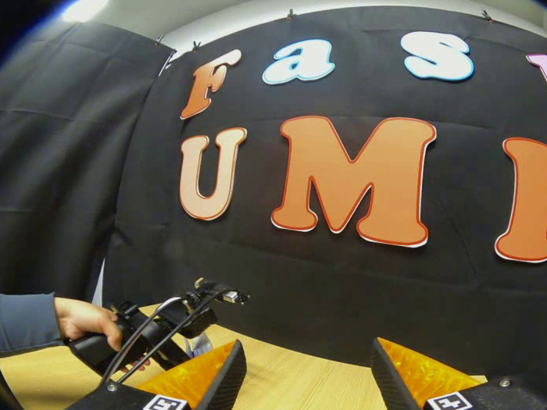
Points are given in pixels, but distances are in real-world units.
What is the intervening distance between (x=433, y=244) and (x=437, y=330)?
0.211 m

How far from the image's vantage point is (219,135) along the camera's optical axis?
721mm

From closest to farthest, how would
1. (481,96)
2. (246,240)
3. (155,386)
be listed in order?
(155,386) → (481,96) → (246,240)

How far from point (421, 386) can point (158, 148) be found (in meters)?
1.037

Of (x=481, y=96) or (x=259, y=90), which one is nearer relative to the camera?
(x=481, y=96)

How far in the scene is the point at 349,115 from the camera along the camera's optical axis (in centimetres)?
50.9

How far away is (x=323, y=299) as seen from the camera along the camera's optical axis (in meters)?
0.509

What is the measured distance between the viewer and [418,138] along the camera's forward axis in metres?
0.422

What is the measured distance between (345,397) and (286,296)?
1.005ft

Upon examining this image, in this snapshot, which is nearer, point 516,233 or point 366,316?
point 516,233

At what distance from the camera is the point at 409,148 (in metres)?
0.432

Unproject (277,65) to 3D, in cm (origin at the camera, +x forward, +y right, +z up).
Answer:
(64.7, -0.3, 47.9)

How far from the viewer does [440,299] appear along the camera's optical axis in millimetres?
372

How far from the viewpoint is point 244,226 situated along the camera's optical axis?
25.07 inches

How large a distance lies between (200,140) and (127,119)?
42.5 cm

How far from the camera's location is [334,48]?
554 millimetres

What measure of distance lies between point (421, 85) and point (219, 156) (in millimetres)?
572

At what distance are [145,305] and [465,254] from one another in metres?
1.035

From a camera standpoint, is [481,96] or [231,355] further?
[481,96]

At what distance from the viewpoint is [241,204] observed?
0.649m

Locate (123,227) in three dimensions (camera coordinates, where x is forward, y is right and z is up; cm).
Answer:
(85.2, -59.1, -7.8)

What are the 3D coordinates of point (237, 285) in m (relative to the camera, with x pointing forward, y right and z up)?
(0.643, -0.101, -0.244)

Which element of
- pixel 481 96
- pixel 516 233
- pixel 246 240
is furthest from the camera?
pixel 246 240
